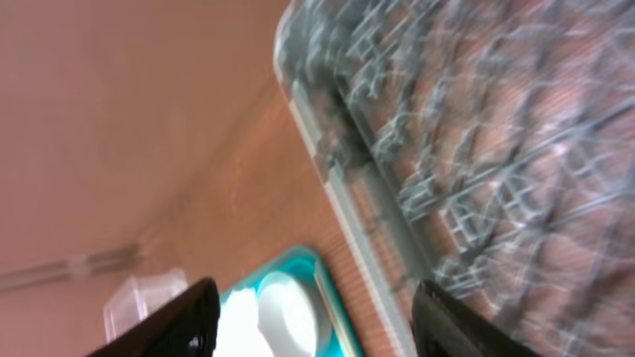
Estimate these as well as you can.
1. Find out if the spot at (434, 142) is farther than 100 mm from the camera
yes
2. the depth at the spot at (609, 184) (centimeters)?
22.1 cm
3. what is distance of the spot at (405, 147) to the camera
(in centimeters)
33.3 cm
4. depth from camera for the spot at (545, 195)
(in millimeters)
250 mm
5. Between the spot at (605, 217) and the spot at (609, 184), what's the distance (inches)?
0.9 in
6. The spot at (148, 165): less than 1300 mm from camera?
yes
